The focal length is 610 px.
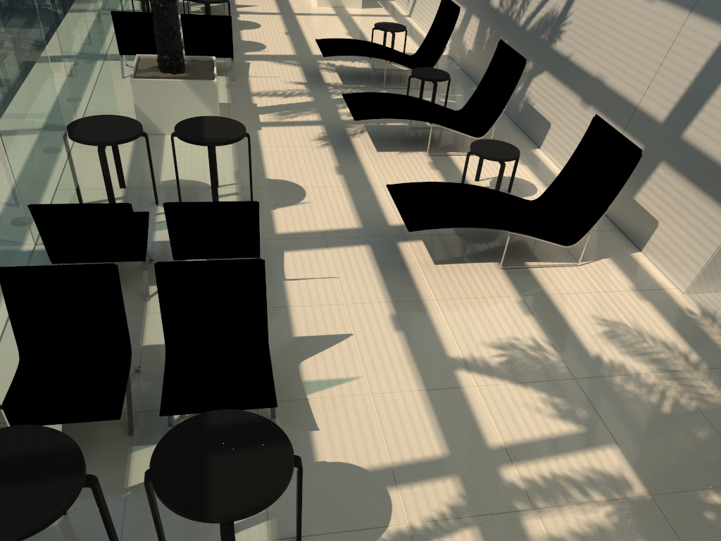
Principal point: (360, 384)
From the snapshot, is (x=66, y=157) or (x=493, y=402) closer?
(x=493, y=402)

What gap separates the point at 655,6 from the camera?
21.4ft

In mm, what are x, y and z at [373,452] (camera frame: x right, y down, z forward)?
(87, 450, 4079)

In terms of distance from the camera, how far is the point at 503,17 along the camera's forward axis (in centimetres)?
958

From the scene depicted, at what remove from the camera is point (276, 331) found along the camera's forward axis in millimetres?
4951

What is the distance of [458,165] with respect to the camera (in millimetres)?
7690

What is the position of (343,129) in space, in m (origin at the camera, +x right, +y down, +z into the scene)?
(-0.22, -3.44, 8.28)

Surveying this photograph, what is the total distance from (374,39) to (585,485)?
1072cm

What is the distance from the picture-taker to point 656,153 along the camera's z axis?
6.33 meters

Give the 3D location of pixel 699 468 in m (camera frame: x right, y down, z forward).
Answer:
(2.32, 0.57, 4.20)

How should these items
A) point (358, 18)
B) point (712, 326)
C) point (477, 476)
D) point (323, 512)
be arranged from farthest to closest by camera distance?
point (358, 18) → point (712, 326) → point (477, 476) → point (323, 512)

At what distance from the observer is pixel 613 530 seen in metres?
3.76

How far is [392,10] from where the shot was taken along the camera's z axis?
13.8 metres

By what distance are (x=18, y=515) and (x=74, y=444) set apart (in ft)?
1.39

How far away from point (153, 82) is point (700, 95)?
19.4 feet

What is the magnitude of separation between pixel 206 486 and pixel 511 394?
2.59 metres

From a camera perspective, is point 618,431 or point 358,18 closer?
point 618,431

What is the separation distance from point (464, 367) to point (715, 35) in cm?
415

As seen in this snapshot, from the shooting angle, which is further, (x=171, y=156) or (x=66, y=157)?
(x=171, y=156)

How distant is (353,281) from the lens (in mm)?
5569

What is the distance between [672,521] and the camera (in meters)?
3.85

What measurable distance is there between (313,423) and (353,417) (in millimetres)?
284

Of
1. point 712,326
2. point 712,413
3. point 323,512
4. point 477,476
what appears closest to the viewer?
point 323,512
